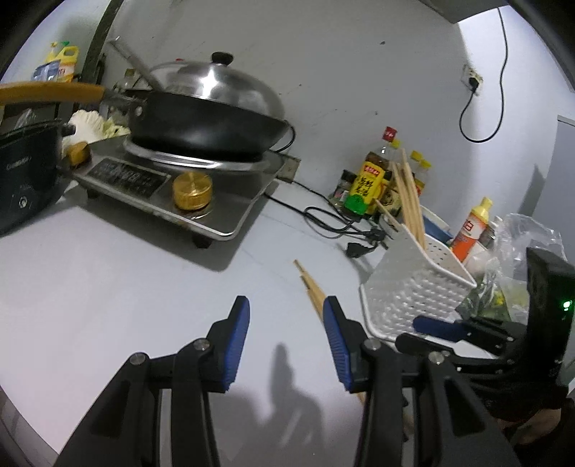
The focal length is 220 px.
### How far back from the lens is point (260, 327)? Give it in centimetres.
20.2cm

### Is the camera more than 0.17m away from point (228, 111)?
yes

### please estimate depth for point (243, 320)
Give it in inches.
4.1in

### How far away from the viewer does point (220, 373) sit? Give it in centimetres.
6.6cm

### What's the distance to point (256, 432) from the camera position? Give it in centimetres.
11.6cm

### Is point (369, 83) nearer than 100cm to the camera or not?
yes

